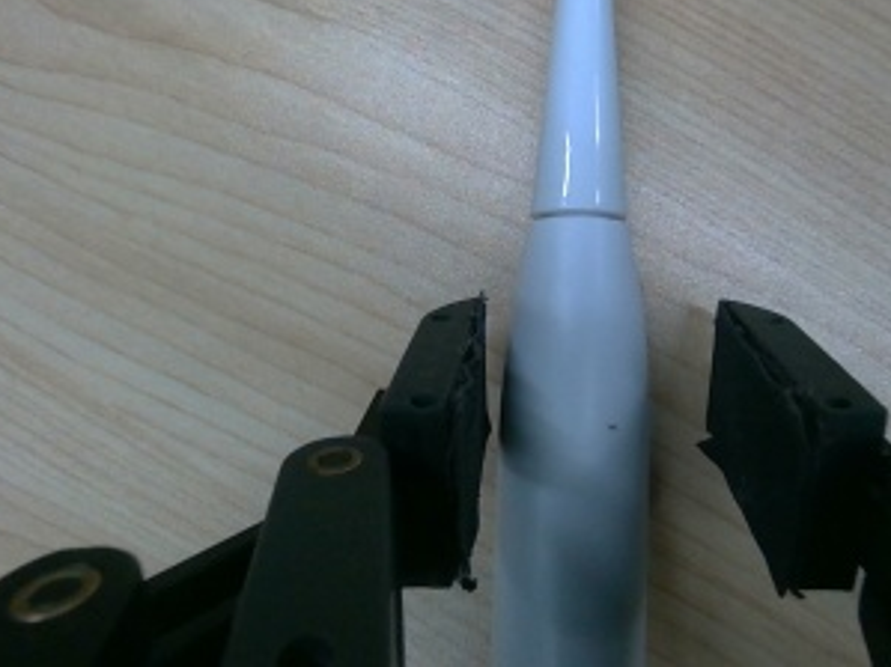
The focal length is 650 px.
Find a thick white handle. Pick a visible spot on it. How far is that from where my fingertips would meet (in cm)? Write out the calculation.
Where the fingertips would meet: pixel (595, 346), depth ≈ 11.2 cm
Thick white handle: pixel (573, 445), depth ≈ 8.3 cm
Ahead = object depth − fingertip depth = 8.3 − 11.2 = -2.9 cm
Right of the fingertips ≈ -0.5 cm
Down from the fingertips ≈ 1.1 cm
Total distance = √(ahead² + right² + down²) = √((-2.9)² + (-0.5)² + 1.1²) = 3.1 cm
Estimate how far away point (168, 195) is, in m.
0.13
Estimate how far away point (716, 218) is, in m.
0.12
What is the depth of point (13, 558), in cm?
12.7
